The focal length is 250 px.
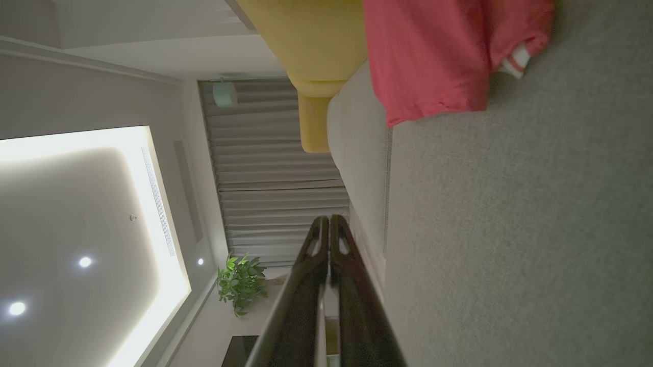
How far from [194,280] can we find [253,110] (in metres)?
2.57

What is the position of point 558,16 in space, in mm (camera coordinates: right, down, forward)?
(108, -87, 110)

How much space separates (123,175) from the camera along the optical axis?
237.8cm

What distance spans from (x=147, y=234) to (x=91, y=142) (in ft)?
3.54

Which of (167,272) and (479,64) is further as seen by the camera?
(167,272)

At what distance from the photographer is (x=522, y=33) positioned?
0.12 meters

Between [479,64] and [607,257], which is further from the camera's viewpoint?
[479,64]

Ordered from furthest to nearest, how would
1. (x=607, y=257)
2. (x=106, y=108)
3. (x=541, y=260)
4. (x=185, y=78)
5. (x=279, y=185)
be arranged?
(x=279, y=185), (x=185, y=78), (x=106, y=108), (x=541, y=260), (x=607, y=257)

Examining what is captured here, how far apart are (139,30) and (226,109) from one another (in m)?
2.02

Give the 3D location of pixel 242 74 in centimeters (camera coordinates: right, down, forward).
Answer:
(-102.7, -157.0, 301.5)

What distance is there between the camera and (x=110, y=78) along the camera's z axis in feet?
7.37

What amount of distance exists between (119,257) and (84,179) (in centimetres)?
77.2

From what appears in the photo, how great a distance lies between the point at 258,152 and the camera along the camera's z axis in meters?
3.71

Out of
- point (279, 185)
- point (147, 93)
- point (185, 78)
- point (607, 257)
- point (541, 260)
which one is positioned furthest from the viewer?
point (279, 185)

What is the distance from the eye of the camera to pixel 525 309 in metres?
0.14

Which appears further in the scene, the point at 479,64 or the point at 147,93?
the point at 147,93

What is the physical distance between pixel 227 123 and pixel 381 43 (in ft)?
12.47

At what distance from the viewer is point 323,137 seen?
2.82 meters

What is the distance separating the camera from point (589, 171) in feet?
0.34

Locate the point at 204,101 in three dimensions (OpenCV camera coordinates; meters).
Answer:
(-1.708, -1.432, 3.469)

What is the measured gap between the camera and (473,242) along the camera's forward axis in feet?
0.59

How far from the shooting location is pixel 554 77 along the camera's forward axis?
115 mm

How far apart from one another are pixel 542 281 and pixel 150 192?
3364 mm
